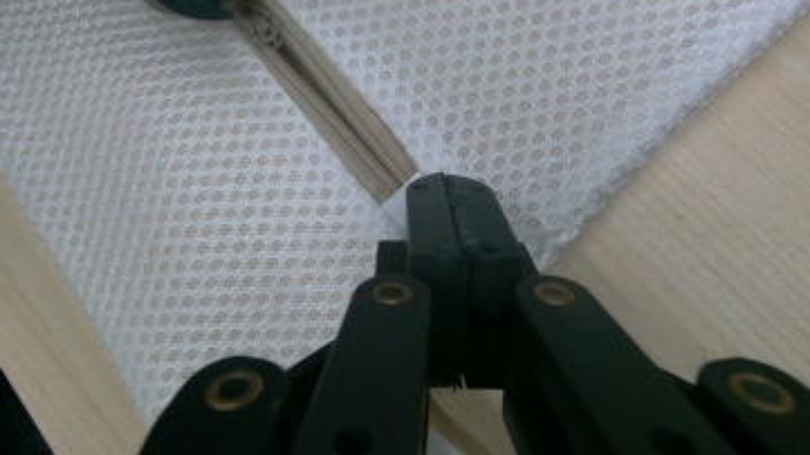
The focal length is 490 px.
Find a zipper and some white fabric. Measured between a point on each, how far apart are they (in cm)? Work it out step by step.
Zipper: at (355, 133), depth ≈ 11.5 cm
White fabric: at (530, 36), depth ≈ 11.2 cm
Offset in the image plane ≈ 4.6 cm
Depth offset = 11.5 - 11.2 = 0.3 cm
Distance = √(offset in the image plane² + depth offset²) = √(4.6² + 0.3²) = 4.6 cm
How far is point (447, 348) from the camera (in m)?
0.073
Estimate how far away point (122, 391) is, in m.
0.117
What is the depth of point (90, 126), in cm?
12.8
